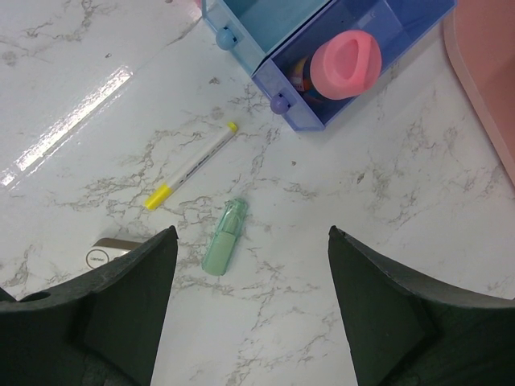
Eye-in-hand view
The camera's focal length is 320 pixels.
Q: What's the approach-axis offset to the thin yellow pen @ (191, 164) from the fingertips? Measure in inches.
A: Counting only the direction the gripper points, the thin yellow pen @ (191, 164) is ahead of the jaw tips by 5.9 inches.
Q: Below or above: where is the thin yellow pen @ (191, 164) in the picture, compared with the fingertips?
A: In the picture, the thin yellow pen @ (191, 164) is above the fingertips.
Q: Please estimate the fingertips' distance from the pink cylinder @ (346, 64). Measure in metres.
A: The Euclidean distance from the gripper fingertips to the pink cylinder @ (346, 64) is 0.132 metres.
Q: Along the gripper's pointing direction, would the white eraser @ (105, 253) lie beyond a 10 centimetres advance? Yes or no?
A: no
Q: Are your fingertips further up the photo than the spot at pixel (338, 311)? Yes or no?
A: Yes.
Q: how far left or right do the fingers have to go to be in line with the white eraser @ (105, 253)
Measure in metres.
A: To be in line with the white eraser @ (105, 253), the fingertips should slide 0.142 metres to the left.
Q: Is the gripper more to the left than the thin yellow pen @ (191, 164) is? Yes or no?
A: no
